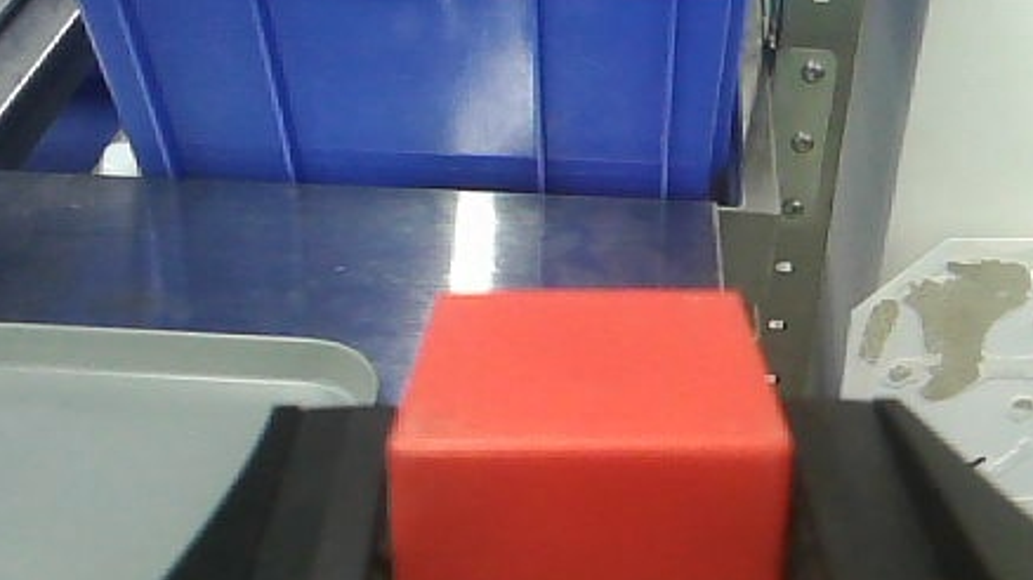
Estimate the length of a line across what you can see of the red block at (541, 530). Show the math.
Physical span ≈ 3.1 cm
Edge pixels: (392, 530), (784, 530)
Span in the image = 784 - 392 = 392 px
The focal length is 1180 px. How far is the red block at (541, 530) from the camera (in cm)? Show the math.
Distance = focal length * physical span / span in the image = 1180 * 3.1 / 392 = 9.3 cm
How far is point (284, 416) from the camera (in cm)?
10.8
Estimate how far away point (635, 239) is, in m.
0.57
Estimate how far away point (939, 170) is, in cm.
82.6
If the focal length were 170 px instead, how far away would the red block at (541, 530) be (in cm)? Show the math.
Distance = focal length * physical span / span in the image = 170 * 3.1 / 392 = 1.3 cm
